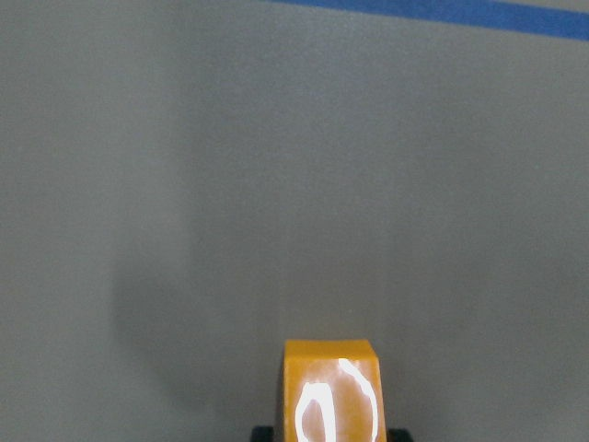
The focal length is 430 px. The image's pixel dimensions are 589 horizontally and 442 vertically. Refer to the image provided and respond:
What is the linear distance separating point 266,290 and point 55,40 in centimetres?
11.9

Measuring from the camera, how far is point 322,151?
0.514 ft

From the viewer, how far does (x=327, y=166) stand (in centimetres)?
15.7

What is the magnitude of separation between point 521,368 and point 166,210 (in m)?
0.146

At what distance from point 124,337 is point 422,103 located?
14.0 cm

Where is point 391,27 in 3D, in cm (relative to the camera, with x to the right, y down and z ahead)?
(3.5, -7.0, 15.5)

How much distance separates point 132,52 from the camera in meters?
0.154

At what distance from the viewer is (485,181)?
0.518 ft

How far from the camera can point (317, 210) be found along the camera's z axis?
15.7cm

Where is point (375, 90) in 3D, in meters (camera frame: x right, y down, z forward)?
(0.029, -0.047, 0.156)

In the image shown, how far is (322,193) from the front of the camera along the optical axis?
15.7 cm

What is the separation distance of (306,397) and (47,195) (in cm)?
11.6

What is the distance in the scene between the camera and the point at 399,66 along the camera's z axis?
156 millimetres

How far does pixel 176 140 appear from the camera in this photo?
0.156 meters

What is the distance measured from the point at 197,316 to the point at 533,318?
126mm

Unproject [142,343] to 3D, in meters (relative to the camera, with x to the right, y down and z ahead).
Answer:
(-0.057, 0.046, 0.158)

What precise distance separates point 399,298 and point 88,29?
151 millimetres

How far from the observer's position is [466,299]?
0.523ft
